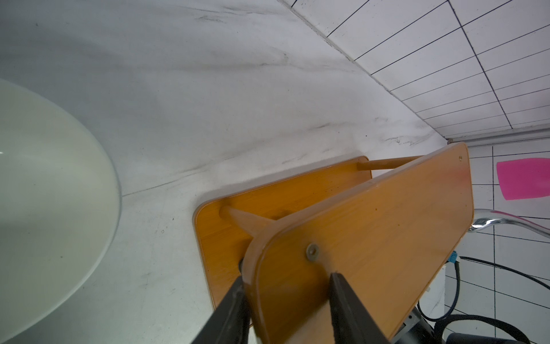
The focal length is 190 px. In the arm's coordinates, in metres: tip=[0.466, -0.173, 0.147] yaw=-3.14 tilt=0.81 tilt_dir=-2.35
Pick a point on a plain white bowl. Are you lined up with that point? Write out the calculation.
Plain white bowl: at (60, 190)
Where the gripper would land if lowered vertically: (284, 282)
Offset right in the image ≈ -0.105 m
Offset up in the image ≈ 0.043 m
Image right, in the arm's axes = (cos(yaw), sin(yaw)) = (cos(-3.14), sin(-3.14)) = (-1.000, -0.002)
Image up, in the arm's axes = (-sin(yaw), cos(yaw)) = (0.002, -1.000)
Move = offset right * image right + offset up * image up = -0.105 * (-1.000, -0.002) + 0.043 * (0.002, -1.000) = (0.105, -0.043) m
Target = tip + move = (0.466, -0.173) + (0.105, -0.043) = (0.571, -0.216) m
Length of the move = sqrt(0.105^2 + (-0.043)^2) = 0.113 m
Lined up (within 0.02 m)? 0.113 >= 0.02, so no
